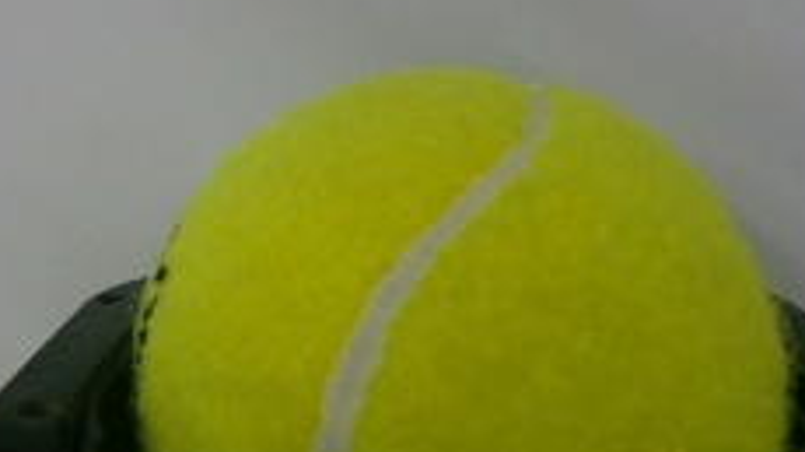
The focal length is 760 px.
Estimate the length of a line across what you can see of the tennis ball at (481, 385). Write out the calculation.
True span ~ 5.9 cm
Edge pixels: (138, 385), (785, 385)
Span in the image = 785 - 138 = 647 px
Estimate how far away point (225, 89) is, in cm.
12.6
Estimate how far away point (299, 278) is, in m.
0.061
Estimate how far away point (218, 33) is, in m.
0.127
